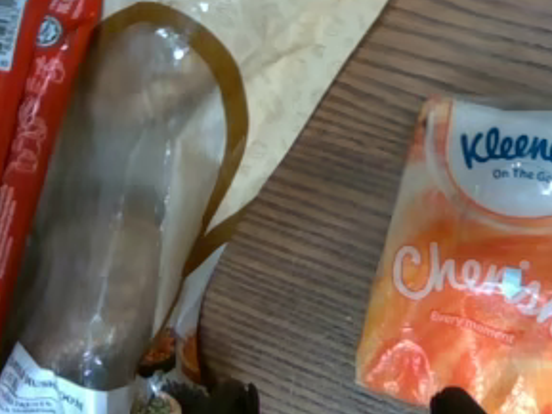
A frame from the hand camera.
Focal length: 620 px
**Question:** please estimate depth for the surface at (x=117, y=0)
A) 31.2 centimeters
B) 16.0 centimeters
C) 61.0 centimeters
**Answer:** B

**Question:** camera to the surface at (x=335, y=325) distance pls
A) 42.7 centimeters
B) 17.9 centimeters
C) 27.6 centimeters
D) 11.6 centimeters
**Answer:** B

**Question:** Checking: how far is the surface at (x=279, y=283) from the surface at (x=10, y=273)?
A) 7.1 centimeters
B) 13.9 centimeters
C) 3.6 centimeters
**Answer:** A

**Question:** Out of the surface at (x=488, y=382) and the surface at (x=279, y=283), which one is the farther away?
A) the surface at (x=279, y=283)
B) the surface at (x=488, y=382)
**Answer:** A

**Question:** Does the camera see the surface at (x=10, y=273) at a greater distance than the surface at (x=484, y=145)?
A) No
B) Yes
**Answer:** B

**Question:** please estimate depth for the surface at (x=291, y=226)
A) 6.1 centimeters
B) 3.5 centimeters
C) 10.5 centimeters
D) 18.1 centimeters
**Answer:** D

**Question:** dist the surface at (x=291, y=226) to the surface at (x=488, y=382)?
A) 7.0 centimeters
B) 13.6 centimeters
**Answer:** A

